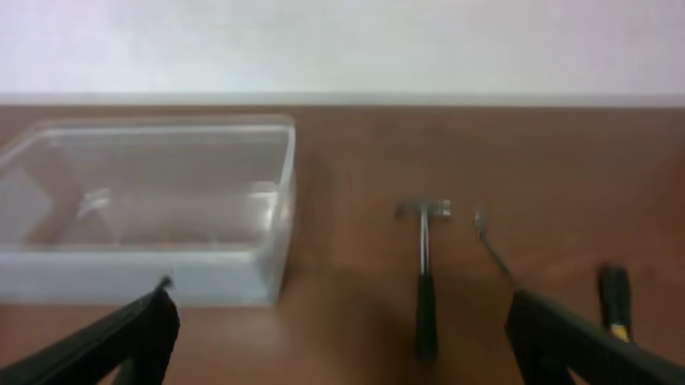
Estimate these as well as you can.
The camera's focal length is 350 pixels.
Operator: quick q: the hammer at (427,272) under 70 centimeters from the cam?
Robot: Yep
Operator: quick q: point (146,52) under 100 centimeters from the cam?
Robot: Yep
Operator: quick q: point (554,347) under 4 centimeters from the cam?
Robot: Nope
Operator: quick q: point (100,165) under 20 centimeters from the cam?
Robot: Nope
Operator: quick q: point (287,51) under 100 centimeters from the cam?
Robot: Yep
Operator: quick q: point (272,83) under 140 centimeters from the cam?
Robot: Yep
